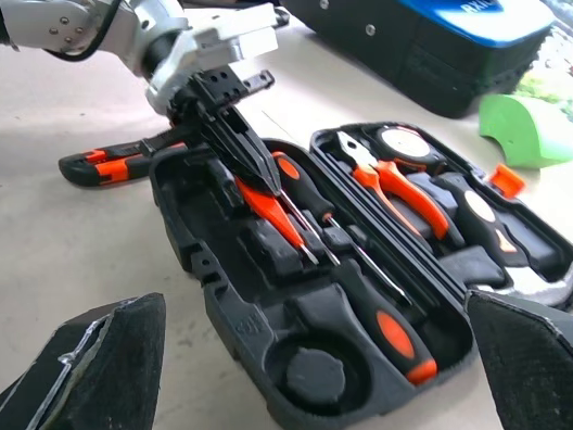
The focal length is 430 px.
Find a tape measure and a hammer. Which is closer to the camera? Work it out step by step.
Tape measure: pixel (404, 143), depth ≈ 37.9 cm
Hammer: pixel (479, 223), depth ≈ 32.0 cm
Depths: 32.0 < 37.9
Closer to the camera: hammer
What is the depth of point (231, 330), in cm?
23.9
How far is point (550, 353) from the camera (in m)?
0.070
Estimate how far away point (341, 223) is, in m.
0.315
